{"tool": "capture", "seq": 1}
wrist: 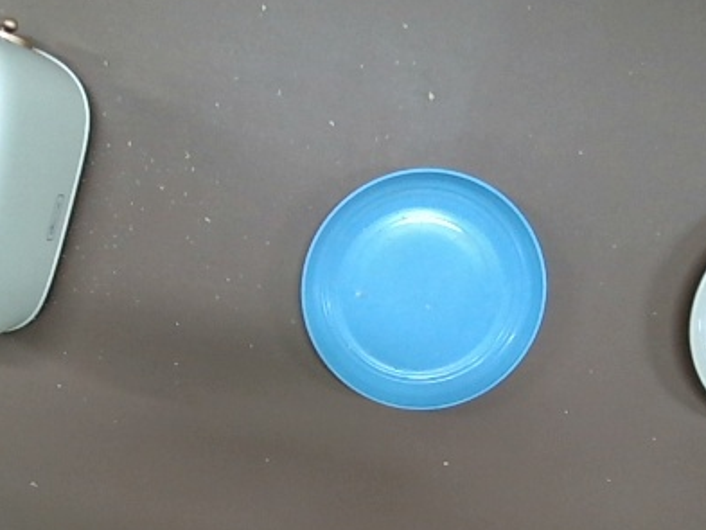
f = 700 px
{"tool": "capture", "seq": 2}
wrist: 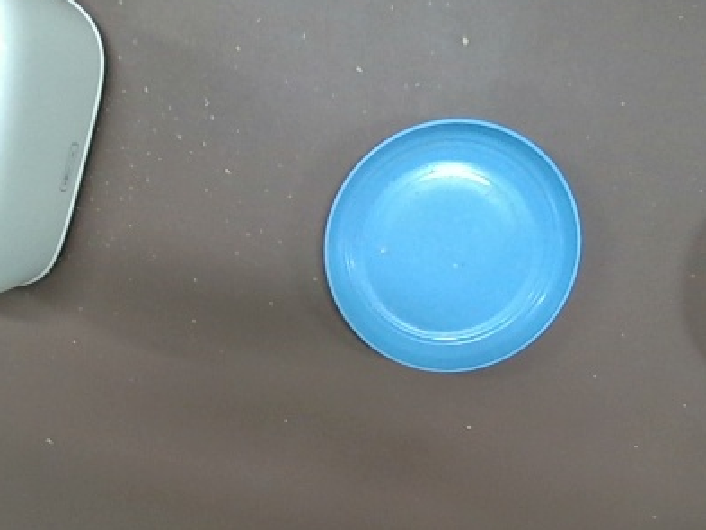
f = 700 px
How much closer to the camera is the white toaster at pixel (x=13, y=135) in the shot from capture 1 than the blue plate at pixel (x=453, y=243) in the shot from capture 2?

12cm

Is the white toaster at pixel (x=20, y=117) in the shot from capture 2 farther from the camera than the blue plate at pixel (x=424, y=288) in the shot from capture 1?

no

